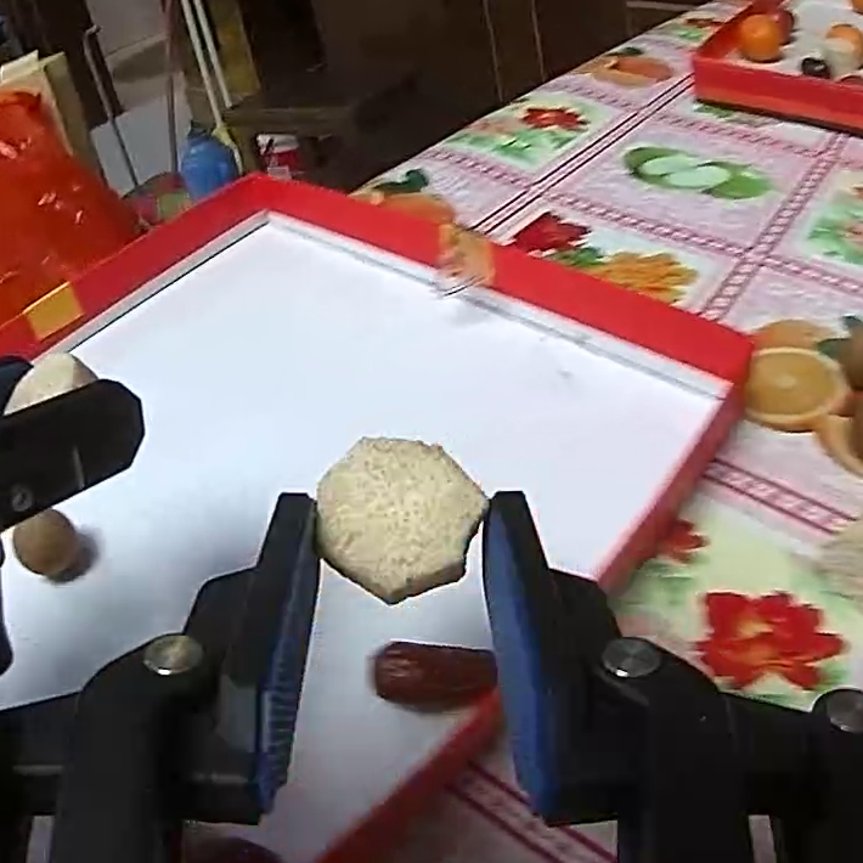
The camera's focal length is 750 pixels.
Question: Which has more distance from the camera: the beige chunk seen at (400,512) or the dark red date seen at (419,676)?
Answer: The dark red date is further away.

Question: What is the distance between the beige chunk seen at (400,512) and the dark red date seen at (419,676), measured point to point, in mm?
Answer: roughly 71 millimeters

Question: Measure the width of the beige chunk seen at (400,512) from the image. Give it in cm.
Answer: The beige chunk seen at (400,512): about 2.5 centimeters.

